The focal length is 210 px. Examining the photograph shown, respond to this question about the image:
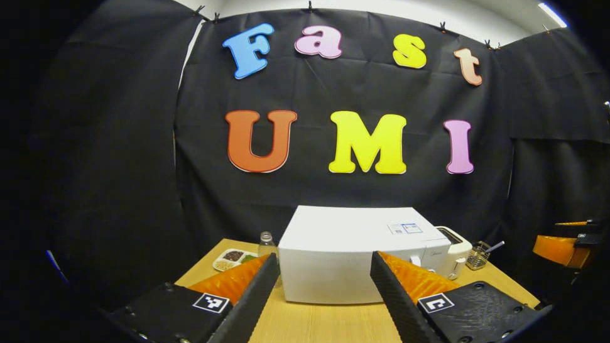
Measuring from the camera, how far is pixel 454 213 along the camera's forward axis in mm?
769

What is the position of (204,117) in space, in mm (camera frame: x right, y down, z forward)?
(-444, -259, 771)

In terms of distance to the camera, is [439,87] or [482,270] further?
[439,87]

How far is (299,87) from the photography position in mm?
789

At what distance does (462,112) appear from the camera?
2.373 feet

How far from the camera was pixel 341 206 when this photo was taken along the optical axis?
0.830 m

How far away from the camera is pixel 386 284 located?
10.1cm

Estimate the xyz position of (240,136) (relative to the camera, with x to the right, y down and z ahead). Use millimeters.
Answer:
(-274, -166, 802)

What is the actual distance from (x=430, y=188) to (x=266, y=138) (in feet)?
2.489

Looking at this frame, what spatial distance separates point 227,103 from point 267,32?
1.458ft

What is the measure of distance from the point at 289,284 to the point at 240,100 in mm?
788

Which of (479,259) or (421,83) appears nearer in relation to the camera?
(479,259)

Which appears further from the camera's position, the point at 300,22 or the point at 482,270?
the point at 300,22

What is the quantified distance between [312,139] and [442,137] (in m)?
0.603

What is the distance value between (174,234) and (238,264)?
0.404 metres

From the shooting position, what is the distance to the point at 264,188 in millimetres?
820

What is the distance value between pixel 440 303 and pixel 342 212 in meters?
0.533

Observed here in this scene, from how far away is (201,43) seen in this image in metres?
0.699

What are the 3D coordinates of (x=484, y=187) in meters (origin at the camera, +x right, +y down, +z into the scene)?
(0.911, 0.101, 0.725)

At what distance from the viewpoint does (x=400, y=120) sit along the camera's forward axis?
31.04 inches

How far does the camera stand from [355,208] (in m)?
0.604
